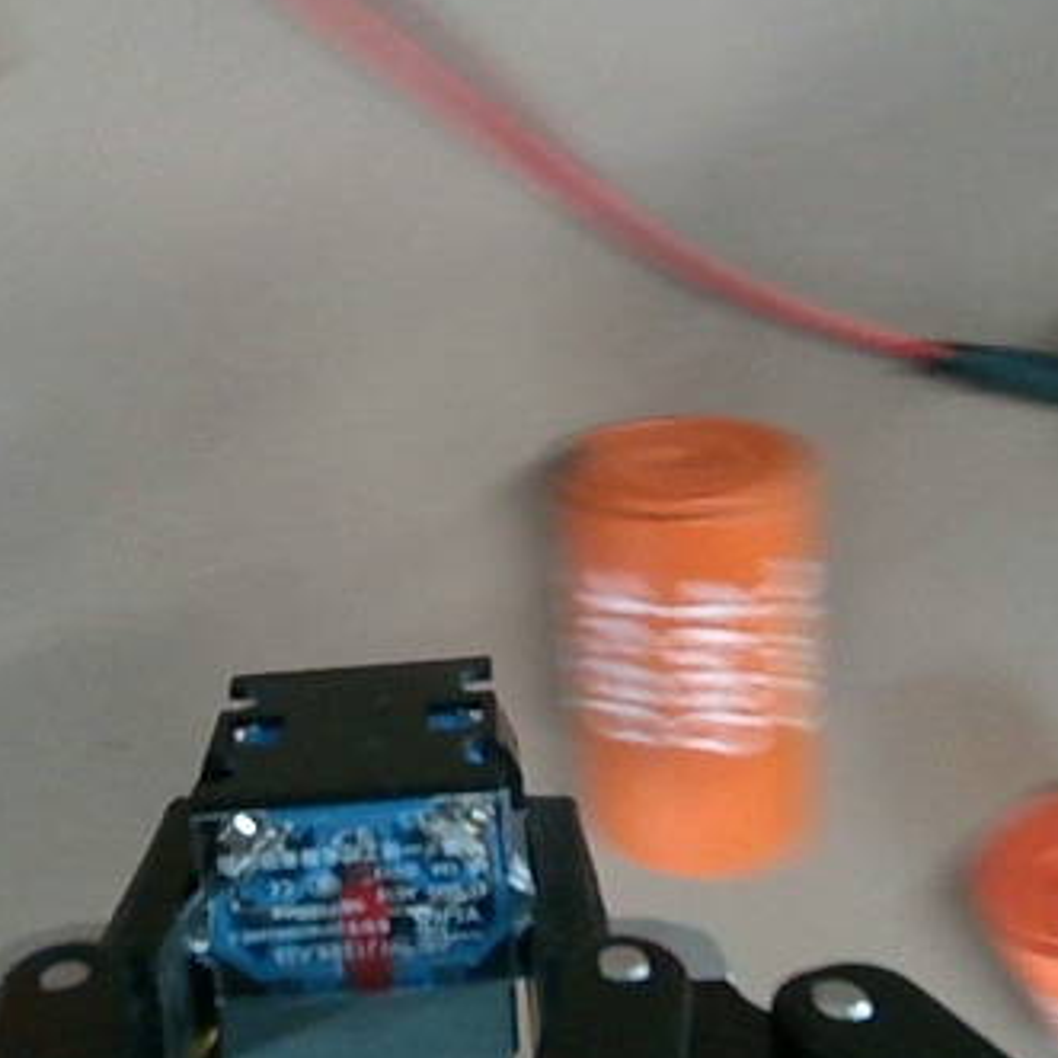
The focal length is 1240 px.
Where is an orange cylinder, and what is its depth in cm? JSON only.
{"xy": [688, 513], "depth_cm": 21.7}
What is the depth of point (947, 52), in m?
0.240
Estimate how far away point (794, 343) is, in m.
0.253
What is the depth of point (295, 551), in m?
0.252
